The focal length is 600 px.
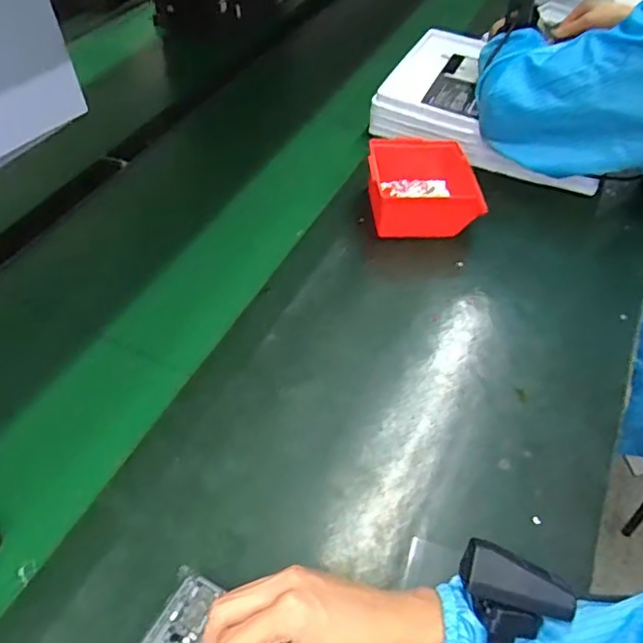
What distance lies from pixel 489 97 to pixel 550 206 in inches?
6.54

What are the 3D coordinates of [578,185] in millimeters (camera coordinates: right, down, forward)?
(356, -188, 823)

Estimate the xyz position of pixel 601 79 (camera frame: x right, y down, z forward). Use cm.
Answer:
(32.6, -28.1, 69.3)

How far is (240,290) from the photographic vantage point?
2.202ft

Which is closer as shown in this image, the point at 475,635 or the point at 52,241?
the point at 475,635

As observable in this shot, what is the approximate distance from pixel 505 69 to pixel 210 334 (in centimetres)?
50.1

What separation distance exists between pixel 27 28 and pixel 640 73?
70.0cm

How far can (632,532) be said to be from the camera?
4.046 feet

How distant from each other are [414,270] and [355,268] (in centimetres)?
7.2

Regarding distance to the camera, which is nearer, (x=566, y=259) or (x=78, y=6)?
(x=566, y=259)

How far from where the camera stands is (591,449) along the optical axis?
553 mm

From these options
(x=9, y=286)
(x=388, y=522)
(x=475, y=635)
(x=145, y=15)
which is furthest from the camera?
(x=145, y=15)

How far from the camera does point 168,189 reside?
0.872 meters

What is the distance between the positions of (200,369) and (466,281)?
0.323 meters

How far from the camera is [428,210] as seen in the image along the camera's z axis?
74.1 cm

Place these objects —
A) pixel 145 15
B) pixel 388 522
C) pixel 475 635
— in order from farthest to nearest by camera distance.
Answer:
pixel 145 15 > pixel 388 522 > pixel 475 635

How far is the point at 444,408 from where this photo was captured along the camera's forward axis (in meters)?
0.572

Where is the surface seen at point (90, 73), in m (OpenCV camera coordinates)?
(-0.476, -0.512, 1.227)

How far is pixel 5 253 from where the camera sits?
737 millimetres

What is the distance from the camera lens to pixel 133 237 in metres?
0.796

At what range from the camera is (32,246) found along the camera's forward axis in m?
0.752

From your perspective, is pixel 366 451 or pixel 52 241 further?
pixel 52 241

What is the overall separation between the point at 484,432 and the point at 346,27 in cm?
110.1
